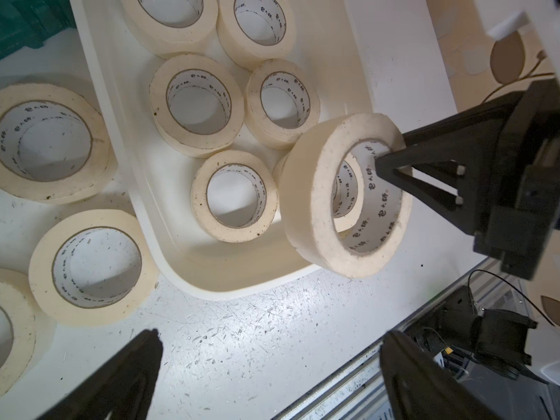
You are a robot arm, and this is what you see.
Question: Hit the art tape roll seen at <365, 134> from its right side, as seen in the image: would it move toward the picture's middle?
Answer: yes

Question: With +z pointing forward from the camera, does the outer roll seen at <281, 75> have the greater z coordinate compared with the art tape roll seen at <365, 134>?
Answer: yes

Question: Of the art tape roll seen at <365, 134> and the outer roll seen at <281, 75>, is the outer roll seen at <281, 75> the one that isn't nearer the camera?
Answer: yes

